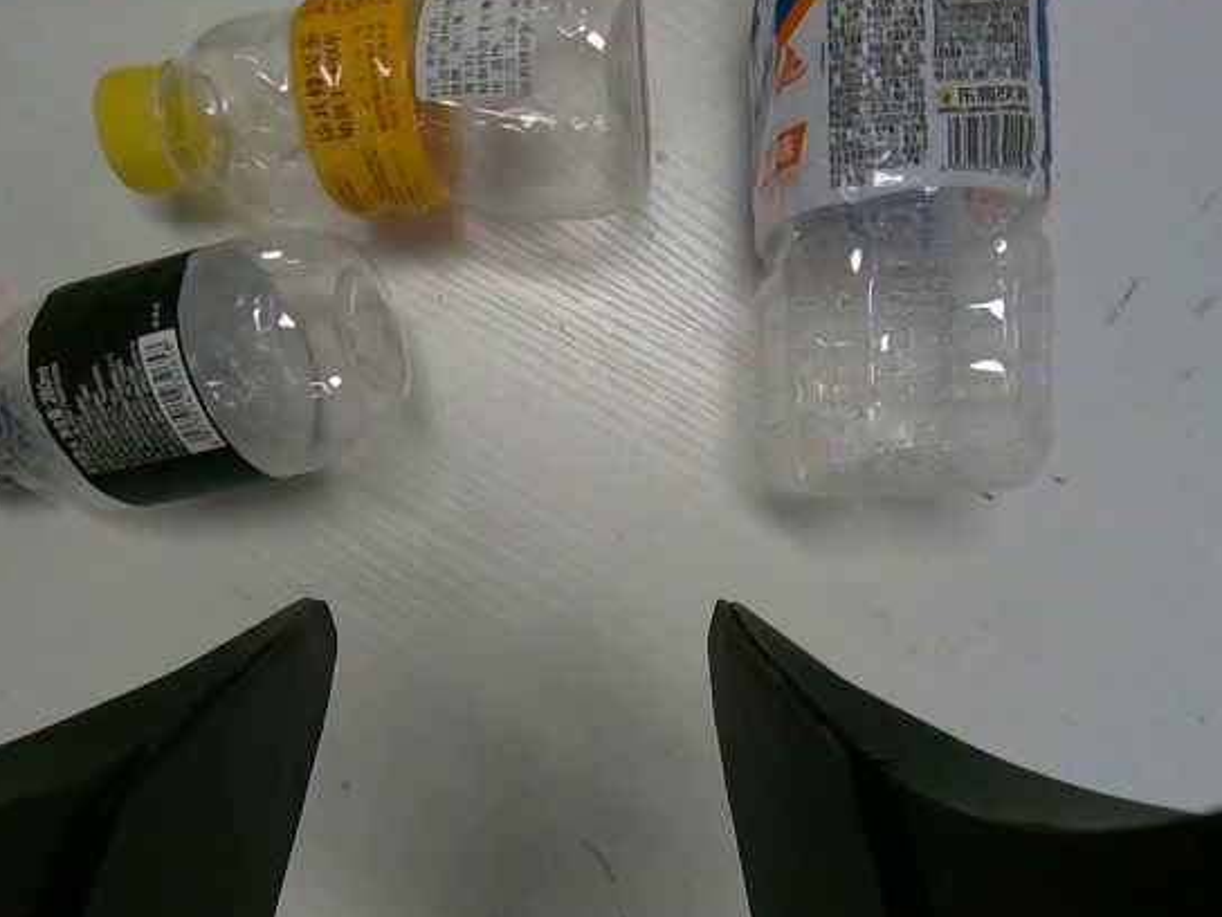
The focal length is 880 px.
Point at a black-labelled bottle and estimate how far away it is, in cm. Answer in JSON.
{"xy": [225, 365], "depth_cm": 20.0}
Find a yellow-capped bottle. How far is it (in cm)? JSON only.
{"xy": [470, 88], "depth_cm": 20.2}
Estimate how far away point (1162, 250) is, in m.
0.258
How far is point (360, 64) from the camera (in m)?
0.206
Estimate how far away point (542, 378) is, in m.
0.265
